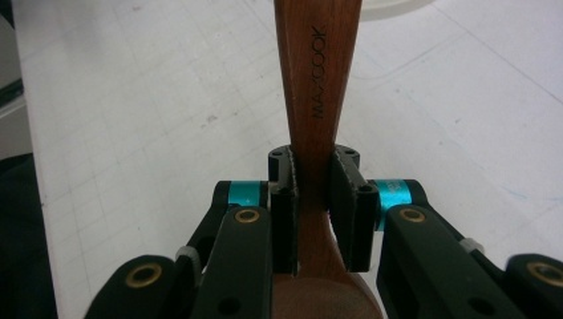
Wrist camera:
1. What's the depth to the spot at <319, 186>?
Its depth is about 3.8 in.
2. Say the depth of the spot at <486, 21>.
8.8 in, roughly.
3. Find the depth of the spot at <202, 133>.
Around 9.3 in.
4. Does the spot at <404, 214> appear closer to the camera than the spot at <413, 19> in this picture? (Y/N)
Y
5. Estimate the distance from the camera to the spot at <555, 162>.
I'd estimate 6.9 in.
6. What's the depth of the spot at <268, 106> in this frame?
9.2 in, roughly.
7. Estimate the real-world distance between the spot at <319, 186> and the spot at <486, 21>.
~9.0 in
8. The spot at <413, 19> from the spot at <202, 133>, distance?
Close to 7.8 in.
